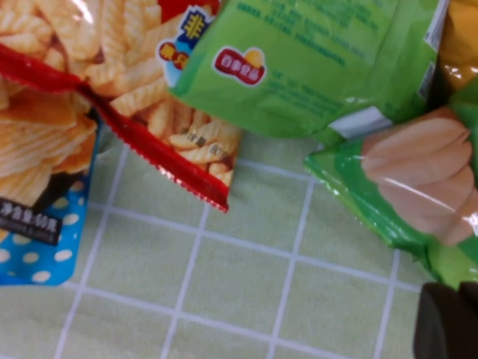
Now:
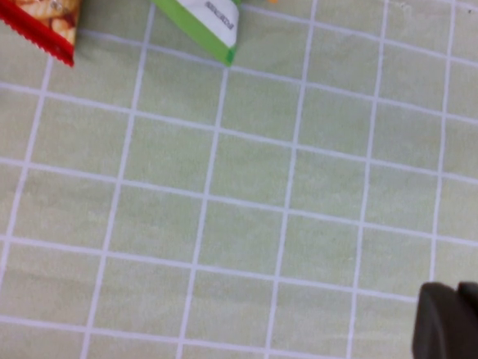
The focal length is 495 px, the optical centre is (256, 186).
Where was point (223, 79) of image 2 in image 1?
hidden
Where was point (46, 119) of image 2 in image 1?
[201, 262]
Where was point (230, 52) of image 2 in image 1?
hidden
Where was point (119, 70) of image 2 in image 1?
[277, 206]
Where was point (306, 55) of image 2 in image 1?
out of view
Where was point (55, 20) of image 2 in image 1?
[213, 165]
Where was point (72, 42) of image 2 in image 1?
[228, 183]
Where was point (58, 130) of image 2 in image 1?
[213, 275]
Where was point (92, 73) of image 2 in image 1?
[250, 209]
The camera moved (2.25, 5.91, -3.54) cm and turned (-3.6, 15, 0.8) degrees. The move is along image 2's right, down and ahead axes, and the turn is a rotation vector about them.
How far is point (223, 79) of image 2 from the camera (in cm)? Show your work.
In image 1: hidden, so can't triangulate
Depth ≈ 29.0 cm
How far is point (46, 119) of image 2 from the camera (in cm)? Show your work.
In image 1: (201, 262)
Lens distortion: small
With the camera's turn undone = (201, 262) rotated by (3.6, -15, -0.8) degrees = (65, 236)
Parallax in y = 236 - 119 = 117 px
Pixels from centre = 236 - 186 = 50 px
Depth = (focal length × move down - pixels from centre × move ahead) / parallax = (495 × 5.91 - 50 × (-3.54)) / 117 = (2925.45 - (-177)) / 117 = 3102.45 / 117 = 26.5 cm
